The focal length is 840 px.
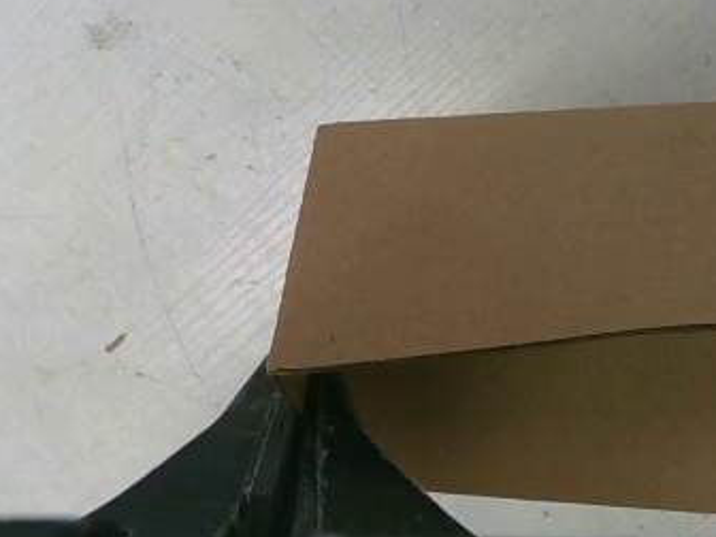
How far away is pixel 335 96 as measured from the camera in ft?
1.09

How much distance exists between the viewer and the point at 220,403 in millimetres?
354

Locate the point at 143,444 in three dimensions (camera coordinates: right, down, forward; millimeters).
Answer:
(-94, 77, 362)

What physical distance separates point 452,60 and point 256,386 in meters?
0.23

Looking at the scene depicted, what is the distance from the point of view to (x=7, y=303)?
36.2cm

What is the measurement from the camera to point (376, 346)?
129 millimetres

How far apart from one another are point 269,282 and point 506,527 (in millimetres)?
140

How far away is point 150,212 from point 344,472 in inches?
10.78

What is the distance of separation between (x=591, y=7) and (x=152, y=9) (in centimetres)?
17.2

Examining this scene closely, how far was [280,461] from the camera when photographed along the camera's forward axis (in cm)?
9.7

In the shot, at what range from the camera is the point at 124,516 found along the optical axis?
0.08 metres

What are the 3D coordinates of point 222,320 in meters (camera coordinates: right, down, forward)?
(-0.057, 0.022, 0.350)

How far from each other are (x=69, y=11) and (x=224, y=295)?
13.3cm

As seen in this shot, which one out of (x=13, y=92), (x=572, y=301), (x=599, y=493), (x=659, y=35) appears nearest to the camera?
(x=572, y=301)

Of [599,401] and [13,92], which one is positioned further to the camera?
[13,92]

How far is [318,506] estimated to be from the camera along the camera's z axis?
8.4 centimetres

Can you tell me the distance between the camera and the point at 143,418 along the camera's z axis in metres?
0.36

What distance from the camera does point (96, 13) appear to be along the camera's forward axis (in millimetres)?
341

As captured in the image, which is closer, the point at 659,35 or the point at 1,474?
the point at 659,35

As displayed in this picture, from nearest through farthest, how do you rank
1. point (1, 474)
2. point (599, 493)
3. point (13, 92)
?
1. point (599, 493)
2. point (13, 92)
3. point (1, 474)

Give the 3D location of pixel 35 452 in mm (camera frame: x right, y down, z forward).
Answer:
(-145, 83, 369)

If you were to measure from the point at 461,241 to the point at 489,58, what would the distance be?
194 mm

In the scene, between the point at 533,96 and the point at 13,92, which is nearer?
the point at 533,96
